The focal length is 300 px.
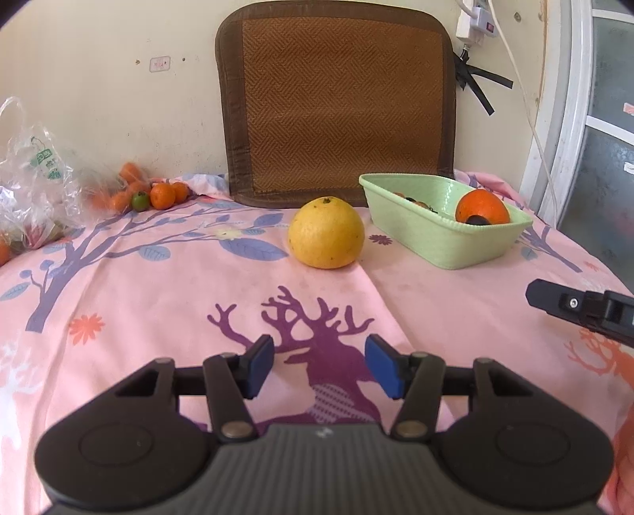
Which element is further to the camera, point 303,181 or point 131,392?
point 303,181

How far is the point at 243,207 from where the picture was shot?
37.4cm

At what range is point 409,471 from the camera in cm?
4.6

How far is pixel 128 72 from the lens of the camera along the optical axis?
297 mm

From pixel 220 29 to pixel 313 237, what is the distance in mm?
360

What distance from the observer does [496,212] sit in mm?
277

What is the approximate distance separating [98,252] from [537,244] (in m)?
0.57

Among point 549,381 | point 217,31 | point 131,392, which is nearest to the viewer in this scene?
point 131,392

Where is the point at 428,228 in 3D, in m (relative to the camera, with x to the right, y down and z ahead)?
(0.094, -0.039, 0.253)

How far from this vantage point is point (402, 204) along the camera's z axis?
0.869 feet

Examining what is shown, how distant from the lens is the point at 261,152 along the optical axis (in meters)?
0.42

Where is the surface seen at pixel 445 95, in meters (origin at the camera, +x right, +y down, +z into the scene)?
(0.207, -0.303, 0.409)

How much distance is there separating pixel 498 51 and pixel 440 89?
0.20 metres

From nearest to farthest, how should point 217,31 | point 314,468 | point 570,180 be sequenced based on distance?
point 314,468, point 217,31, point 570,180

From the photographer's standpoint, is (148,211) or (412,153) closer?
(148,211)

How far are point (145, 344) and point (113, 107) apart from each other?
1.341 ft

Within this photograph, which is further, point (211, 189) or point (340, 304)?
point (211, 189)

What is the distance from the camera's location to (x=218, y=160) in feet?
1.39

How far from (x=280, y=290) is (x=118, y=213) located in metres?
0.29

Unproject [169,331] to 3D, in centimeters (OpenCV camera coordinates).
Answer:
(-10.1, 3.9, 17.3)

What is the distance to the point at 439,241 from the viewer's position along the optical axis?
25.1cm

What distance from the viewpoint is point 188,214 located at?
0.34 meters

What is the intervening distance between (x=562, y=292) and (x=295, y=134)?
40.3 centimetres
